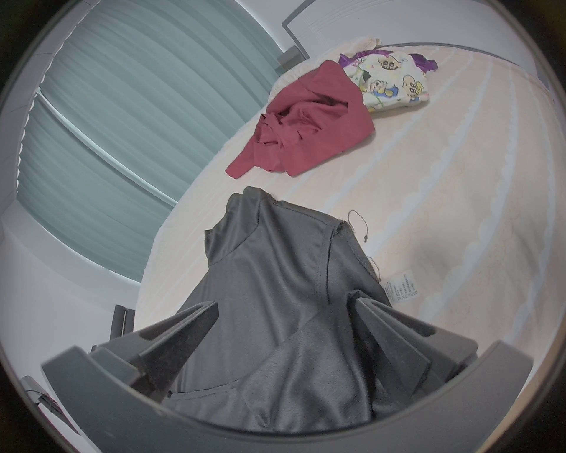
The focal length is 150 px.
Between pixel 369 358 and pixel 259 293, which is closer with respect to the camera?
pixel 369 358

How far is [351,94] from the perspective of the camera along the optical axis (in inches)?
7.05

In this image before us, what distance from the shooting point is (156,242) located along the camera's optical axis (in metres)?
1.00

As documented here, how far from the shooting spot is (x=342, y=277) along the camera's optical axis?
0.13 metres

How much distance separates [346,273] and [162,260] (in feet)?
2.63

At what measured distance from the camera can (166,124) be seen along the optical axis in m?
0.96

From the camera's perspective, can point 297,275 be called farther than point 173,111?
No

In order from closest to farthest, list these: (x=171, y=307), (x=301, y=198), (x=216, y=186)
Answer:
(x=301, y=198), (x=171, y=307), (x=216, y=186)

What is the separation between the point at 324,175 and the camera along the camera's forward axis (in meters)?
0.22

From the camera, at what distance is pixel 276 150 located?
27.7 cm

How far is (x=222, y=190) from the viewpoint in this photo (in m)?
0.47

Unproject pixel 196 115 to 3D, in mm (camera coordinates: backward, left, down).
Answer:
(-1020, 743, -953)

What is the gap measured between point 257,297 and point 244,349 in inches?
2.66

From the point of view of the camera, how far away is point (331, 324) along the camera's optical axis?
0.340ft

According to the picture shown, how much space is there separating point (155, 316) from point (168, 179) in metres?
1.32

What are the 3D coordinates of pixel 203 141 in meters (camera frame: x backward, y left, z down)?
(-1.175, 0.715, -0.766)

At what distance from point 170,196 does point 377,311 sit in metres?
1.77

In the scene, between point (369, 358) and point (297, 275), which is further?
point (297, 275)

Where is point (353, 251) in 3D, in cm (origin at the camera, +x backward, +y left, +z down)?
(-13.9, -6.9, 2.4)

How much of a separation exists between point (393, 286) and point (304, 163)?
0.673ft

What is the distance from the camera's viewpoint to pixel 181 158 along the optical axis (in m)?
1.18

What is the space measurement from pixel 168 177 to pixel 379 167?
5.447 feet

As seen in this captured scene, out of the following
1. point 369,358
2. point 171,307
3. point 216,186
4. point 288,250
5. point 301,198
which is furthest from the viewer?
point 216,186
